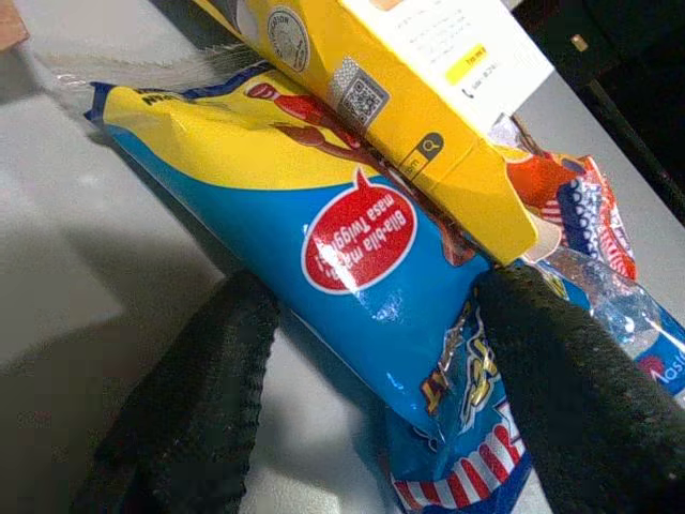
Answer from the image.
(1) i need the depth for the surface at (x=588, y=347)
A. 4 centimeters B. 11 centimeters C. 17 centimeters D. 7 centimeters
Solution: D
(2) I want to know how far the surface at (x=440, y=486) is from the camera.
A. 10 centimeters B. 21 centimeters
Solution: A
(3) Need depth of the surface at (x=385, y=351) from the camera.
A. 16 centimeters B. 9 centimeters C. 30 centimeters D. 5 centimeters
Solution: B
